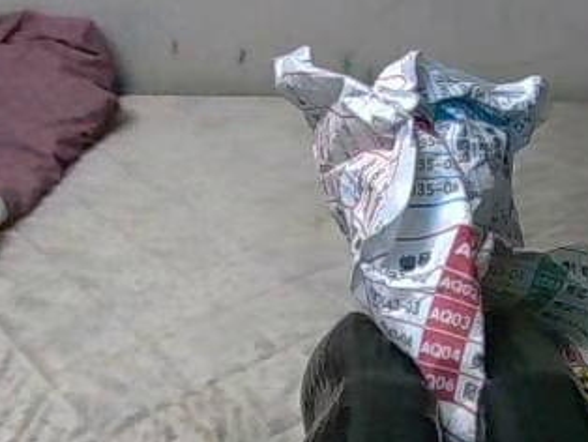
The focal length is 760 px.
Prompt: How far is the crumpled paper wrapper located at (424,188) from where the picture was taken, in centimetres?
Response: about 9 cm

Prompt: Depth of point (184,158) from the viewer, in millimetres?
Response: about 1166 mm

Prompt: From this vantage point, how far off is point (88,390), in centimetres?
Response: about 72 cm

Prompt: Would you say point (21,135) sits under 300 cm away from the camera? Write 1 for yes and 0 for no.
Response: 1

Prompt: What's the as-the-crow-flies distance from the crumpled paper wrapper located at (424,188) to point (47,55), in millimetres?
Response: about 1318 mm

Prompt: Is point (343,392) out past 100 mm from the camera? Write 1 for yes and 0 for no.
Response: 0

